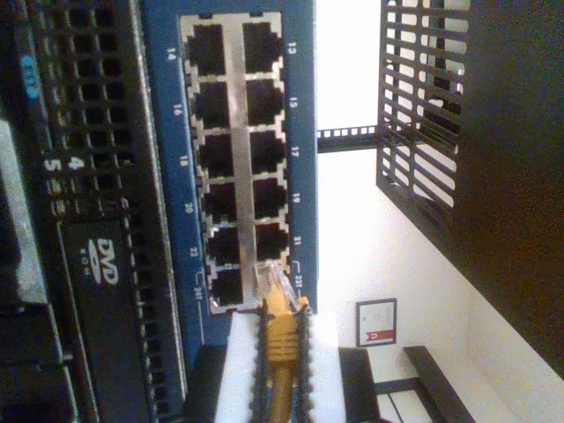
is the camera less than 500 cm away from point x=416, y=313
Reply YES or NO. YES
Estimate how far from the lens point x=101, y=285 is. ~14.3 cm
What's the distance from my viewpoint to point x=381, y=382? ~386.5 cm
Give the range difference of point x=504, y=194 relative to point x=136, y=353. ~18.6 cm
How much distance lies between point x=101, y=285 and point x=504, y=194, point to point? ~27.1 cm
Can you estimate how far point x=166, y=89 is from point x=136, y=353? ~7.4 cm
